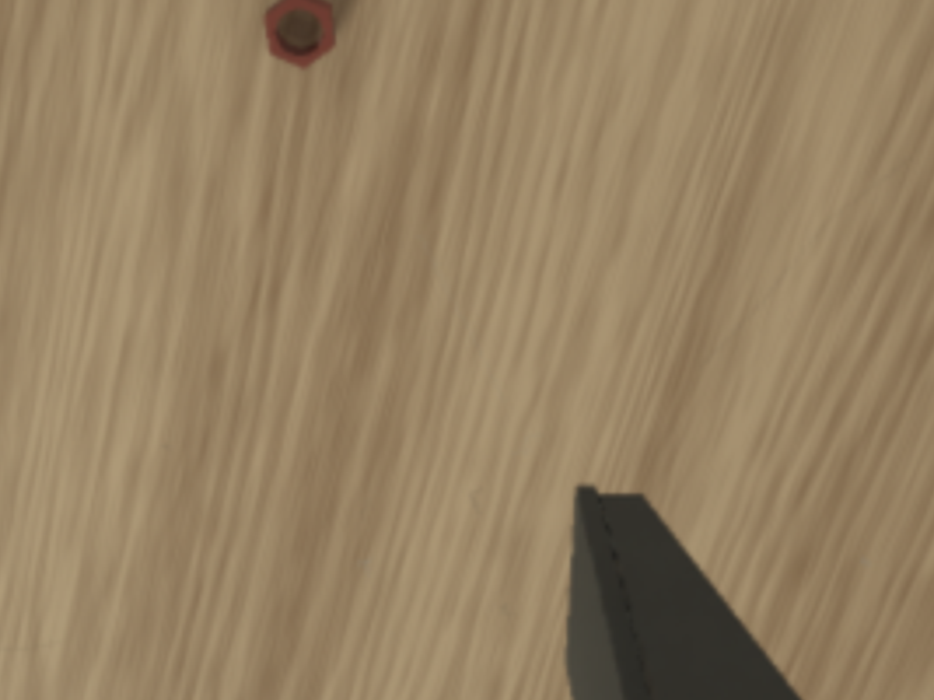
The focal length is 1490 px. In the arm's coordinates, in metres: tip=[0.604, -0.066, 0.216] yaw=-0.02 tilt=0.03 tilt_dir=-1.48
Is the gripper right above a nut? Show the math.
Nut: at (285, 47)
Spot straight below the gripper: (217, 111)
Error right in the picture ≈ 0.011 m
Error up in the picture ≈ 0.010 m
Picture right, in the arm's axes = (cos(yaw), sin(yaw)) = (cos(-0.02), sin(-0.02)) = (1.000, -0.020)
Picture up, in the arm's axes = (-sin(yaw), cos(yaw)) = (0.020, 1.000)
Move = error right * picture right + error up * picture up = 0.011 * (1.000, -0.020) + 0.010 * (0.020, 1.000) = (0.011, 0.010) m
Goal = tip + move = (0.604, -0.066) + (0.011, 0.010) = (0.615, -0.056) m
Distance to move = sqrt(0.011^2 + 0.010^2) = 0.015 m
Lined up (within 0.02 m)? 0.015 < 0.02, so yes
